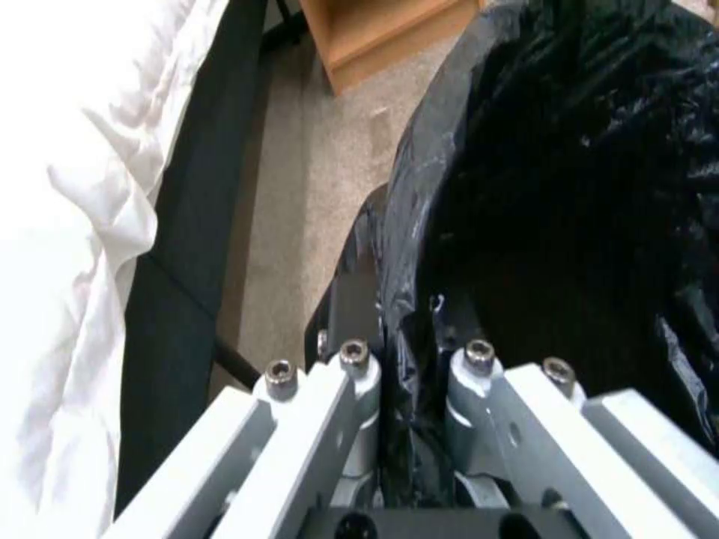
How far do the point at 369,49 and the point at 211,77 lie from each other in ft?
1.483

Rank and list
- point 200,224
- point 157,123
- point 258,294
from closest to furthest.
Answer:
point 157,123 → point 200,224 → point 258,294

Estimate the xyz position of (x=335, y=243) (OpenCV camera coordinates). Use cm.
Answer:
(-4.2, -3.6, 72.0)

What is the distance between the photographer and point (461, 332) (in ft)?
0.331

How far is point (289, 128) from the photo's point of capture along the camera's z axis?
3.179 feet

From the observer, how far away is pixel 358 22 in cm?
93.4

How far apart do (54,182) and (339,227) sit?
52.8cm

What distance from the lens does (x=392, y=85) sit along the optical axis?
0.878 meters

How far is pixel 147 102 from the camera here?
0.349m

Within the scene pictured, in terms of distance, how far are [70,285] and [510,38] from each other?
0.263 metres

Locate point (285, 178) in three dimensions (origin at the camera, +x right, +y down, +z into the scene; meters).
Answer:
(-0.170, -0.160, 0.876)

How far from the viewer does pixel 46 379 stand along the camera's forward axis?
0.199 meters

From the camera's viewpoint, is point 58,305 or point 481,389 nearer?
point 481,389

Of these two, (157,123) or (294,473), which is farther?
(157,123)

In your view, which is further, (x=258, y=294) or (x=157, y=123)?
(x=258, y=294)

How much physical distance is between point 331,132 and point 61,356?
743 mm

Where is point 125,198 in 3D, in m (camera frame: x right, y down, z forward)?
(-0.179, -0.041, 0.282)

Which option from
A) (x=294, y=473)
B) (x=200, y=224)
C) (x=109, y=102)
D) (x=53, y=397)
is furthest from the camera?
(x=200, y=224)

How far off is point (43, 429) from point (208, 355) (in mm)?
252

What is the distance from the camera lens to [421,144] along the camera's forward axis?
0.383 feet

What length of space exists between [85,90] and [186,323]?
205 mm

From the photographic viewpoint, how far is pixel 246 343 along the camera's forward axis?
0.696 meters

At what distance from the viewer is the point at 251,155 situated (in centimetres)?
98.9
